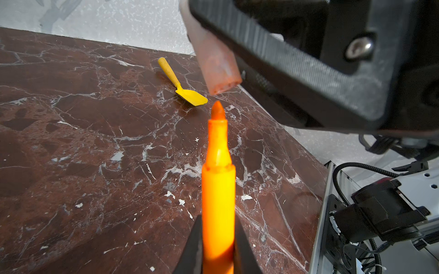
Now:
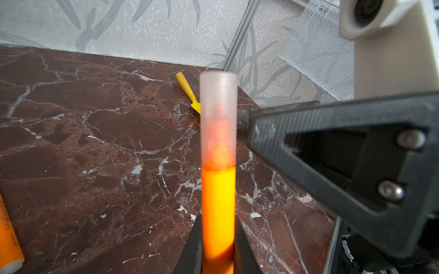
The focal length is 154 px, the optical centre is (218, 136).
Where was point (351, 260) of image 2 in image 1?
[338, 233]
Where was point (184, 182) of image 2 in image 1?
[171, 167]
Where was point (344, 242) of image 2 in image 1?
[332, 217]
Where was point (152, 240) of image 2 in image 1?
[137, 227]
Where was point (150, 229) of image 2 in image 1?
[134, 217]
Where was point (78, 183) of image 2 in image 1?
[47, 172]
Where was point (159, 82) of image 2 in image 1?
[139, 68]
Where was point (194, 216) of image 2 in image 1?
[183, 201]
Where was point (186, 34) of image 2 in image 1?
[167, 18]
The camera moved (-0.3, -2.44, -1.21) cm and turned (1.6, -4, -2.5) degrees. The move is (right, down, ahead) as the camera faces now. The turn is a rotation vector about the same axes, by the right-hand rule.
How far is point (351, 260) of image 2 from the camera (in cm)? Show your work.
In image 1: (338, 233)
Lens distortion: small, but non-square pixels can throw off triangulation
Depth by eye ≈ 32.9 cm
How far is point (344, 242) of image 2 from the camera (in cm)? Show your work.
In image 1: (332, 217)
Lens distortion: small, but non-square pixels can throw off triangulation
Depth by eye ≈ 35.0 cm
